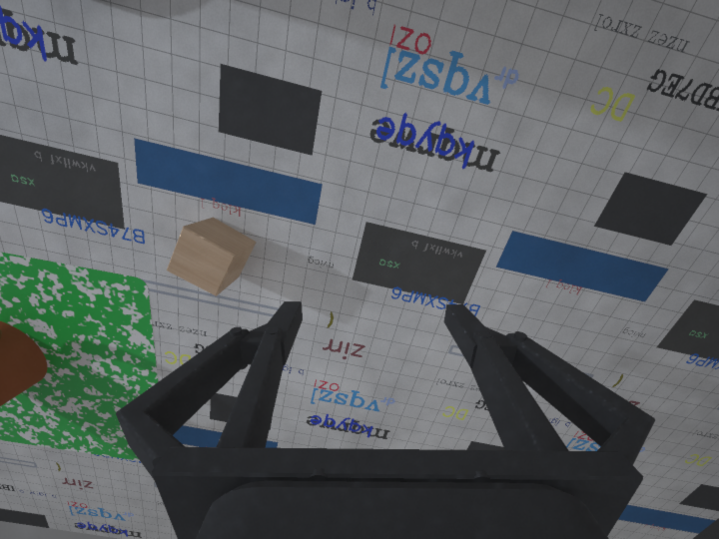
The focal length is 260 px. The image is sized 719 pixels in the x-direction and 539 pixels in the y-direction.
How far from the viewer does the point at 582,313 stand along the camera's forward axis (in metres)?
0.19

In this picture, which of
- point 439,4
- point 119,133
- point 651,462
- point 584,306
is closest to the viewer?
point 439,4

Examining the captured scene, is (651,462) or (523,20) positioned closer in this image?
(523,20)

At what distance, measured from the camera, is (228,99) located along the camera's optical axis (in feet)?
0.48

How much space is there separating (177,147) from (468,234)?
190 millimetres

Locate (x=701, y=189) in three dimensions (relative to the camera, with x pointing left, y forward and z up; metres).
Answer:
(-0.210, 0.158, 0.049)

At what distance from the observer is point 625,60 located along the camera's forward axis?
136mm

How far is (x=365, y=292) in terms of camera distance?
0.19 m

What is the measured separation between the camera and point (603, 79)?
0.455ft

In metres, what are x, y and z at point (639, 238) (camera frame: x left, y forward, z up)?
(-0.185, 0.169, 0.021)

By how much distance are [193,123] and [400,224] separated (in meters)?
0.14

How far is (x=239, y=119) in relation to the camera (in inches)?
5.87

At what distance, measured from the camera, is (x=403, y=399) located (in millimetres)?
224

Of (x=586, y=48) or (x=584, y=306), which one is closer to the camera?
(x=586, y=48)

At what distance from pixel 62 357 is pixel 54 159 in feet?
0.54

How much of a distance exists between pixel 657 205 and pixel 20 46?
380mm

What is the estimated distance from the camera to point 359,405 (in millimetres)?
227
